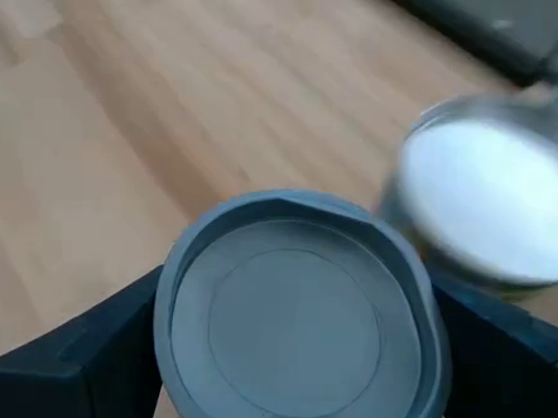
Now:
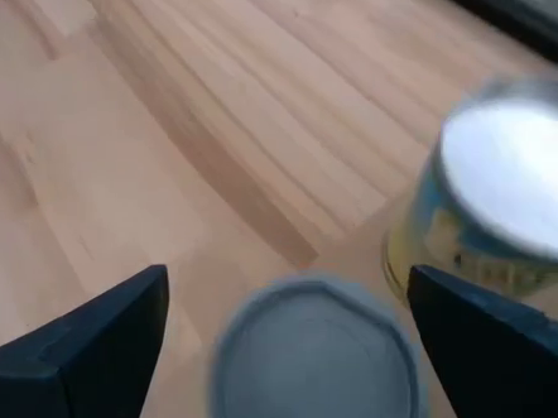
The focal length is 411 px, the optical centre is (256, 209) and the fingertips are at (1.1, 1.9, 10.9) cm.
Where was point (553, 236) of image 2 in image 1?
[507, 260]
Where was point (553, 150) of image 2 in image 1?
[512, 171]
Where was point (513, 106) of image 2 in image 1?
[472, 127]
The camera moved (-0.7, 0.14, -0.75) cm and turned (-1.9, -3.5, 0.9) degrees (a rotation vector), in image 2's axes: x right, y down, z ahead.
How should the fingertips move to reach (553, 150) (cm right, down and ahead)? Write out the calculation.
In image 1: (512, 171)
Lens distortion: small
Corrected for the turn = (512, 171) rotated by (1.9, 3.5, -0.9) degrees = (549, 151)
Disparity in x = 549 - 553 = -4 px, too small to triangulate
Depth: about 12.9 cm
Right of the camera: about 9.5 cm
Down from the camera: about -1.9 cm
From the fingertips = (right, down, depth) - fingertips = (9.5, -1.9, 12.9) - (1.1, 1.9, 10.9) = (8.4, -3.8, 2.0) cm
Between the fingers? no
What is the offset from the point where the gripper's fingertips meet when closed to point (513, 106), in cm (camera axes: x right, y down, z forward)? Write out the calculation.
In image 1: (472, 127)
Lens distortion: small
Corrected for the turn = (472, 127) rotated by (1.9, 3.5, -0.9) degrees = (505, 106)
Disparity in x = 505 - 513 = -8 px, too small to triangulate
Depth: about 13.9 cm
Right of the camera = (x - centre x) * depth / focal length = (513 - 256) * 13.9 / 411 = 8.7 cm
Down from the camera = (y - centre y) * depth / focal length = (106 - 209) * 13.9 / 411 = -3.5 cm
From the fingertips = (right, down, depth) - fingertips = (8.7, -3.5, 13.9) - (1.1, 1.9, 10.9) = (7.6, -5.4, 3.0) cm
Between the fingers? no
